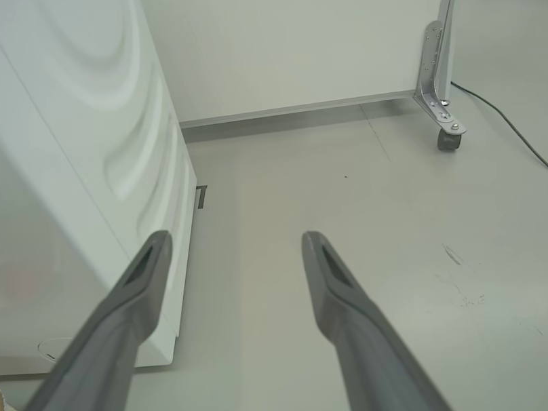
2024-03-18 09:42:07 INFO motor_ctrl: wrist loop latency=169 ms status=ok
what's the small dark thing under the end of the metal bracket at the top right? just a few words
a caster wheel

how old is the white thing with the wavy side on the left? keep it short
can't tell from the photo

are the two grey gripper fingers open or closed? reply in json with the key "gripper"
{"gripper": "open"}

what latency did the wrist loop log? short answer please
169 ms

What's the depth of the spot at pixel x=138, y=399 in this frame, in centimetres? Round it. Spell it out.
forty-four centimetres

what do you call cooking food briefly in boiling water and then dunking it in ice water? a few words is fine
blanching

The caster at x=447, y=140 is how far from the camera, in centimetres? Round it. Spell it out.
eighty-one centimetres

